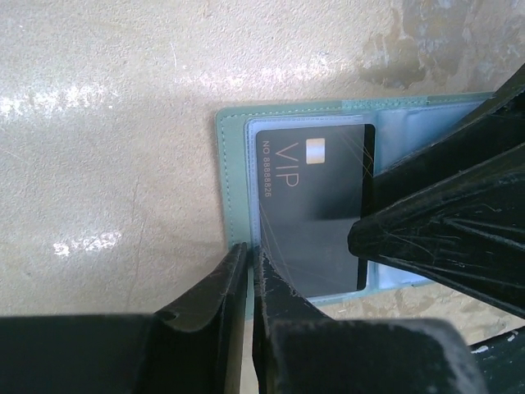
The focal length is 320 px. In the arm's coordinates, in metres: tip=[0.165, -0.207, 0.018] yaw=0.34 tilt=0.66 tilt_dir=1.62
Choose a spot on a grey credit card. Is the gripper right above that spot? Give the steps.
Grey credit card: pixel (314, 170)
Spot straight below the gripper: (247, 246)
Gap right in the image: about 0.029 m
Gap up in the image: about 0.037 m
Image right, in the arm's axes = (cos(yaw), sin(yaw)) = (cos(0.34), sin(0.34)) = (0.943, 0.333)
Image up, in the arm's axes = (-sin(yaw), cos(yaw)) = (-0.333, 0.943)
Move = gap right * image right + gap up * image up = 0.029 * (0.943, 0.333) + 0.037 * (-0.333, 0.943) = (0.015, 0.045) m
Goal = tip + move = (0.165, -0.207) + (0.015, 0.045) = (0.180, -0.162) m
Distance to move = sqrt(0.015^2 + 0.045^2) = 0.047 m
Lined up (within 0.02 m)? 0.047 >= 0.02, so no
